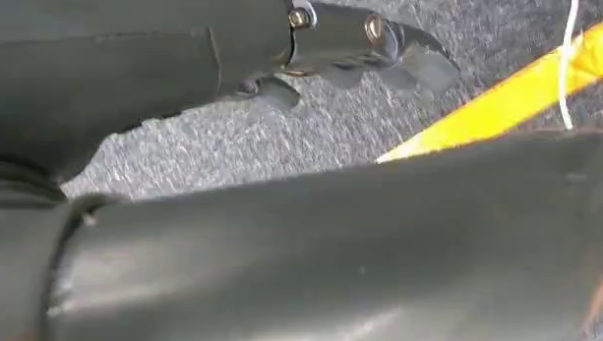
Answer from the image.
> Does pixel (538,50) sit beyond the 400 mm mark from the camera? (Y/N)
N
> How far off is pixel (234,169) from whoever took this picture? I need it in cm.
approx. 37.7 cm
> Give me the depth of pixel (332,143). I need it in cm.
approx. 32.7 cm
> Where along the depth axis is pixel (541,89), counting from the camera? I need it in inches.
approx. 9.9 in
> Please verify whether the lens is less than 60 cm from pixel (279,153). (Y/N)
Y
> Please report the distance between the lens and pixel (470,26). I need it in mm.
approx. 267 mm
